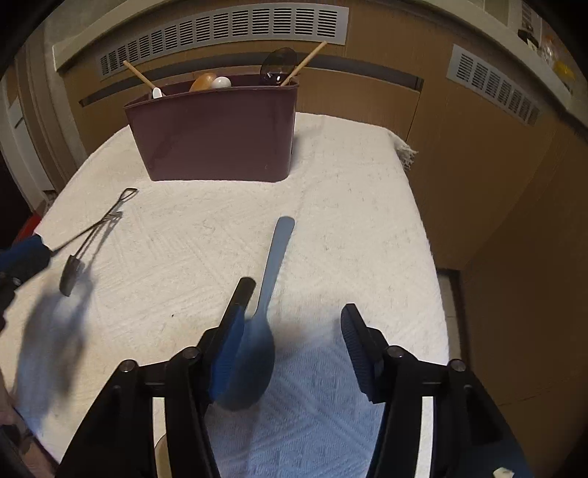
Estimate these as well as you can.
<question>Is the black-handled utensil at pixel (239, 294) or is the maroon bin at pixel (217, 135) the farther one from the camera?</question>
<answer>The maroon bin lies farther out.</answer>
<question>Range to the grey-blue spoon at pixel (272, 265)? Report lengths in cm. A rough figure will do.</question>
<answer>I'd estimate 17 centimetres.</answer>
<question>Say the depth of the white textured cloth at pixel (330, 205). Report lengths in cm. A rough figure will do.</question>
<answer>The white textured cloth at pixel (330, 205) sits about 21 centimetres away.</answer>
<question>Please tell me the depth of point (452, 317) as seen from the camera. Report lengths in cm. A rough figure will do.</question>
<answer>Roughly 66 centimetres from the viewpoint.</answer>
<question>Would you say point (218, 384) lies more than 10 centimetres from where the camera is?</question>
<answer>Nope.</answer>
